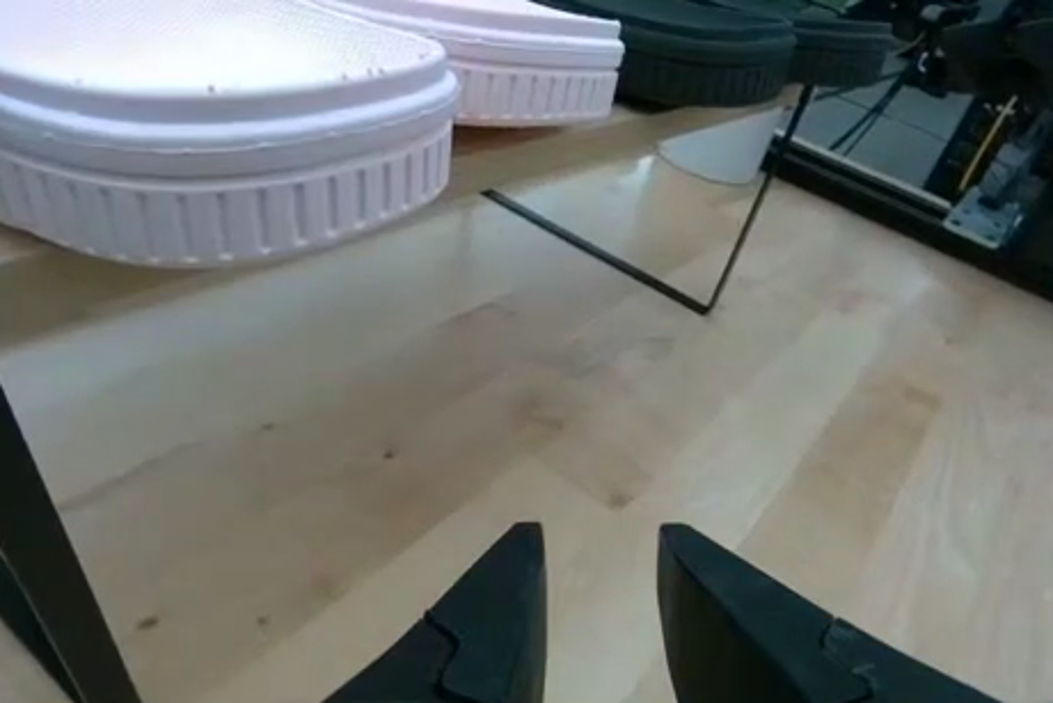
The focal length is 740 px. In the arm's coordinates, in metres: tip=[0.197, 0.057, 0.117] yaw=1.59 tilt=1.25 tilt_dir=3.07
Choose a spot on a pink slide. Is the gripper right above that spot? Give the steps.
Pink slide: at (184, 115)
Where the gripper would land: below the image
Error right in the image ≈ -0.068 m
Error up in the image ≈ 0.026 m
Image right, in the arm's axes = (cos(yaw), sin(yaw)) = (cos(1.59), sin(1.59)) = (-0.019, 1.000)
Image up, in the arm's axes = (-sin(yaw), cos(yaw)) = (-1.000, -0.019)
Move = error right · image right + error up · image up = -0.068 · (-0.019, 1.000) + 0.026 · (-1.000, -0.019) = (-0.025, -0.068) m
New position = tip + move = (0.197, 0.057) + (-0.025, -0.068) = (0.172, -0.011) m
Length of the move = √((-0.025)² + (-0.068)²) = 0.072 m
Lined up (within 0.02 m)? 0.072 ≥ 0.02, so no
